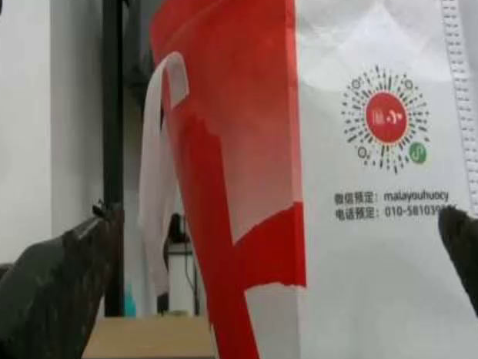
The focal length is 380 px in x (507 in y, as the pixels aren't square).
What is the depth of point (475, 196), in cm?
19.5
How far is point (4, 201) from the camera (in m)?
0.86
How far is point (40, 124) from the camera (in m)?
0.86
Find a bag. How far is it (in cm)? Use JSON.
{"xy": [317, 132], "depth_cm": 20.1}
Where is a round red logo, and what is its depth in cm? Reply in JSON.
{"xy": [386, 121], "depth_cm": 20.1}
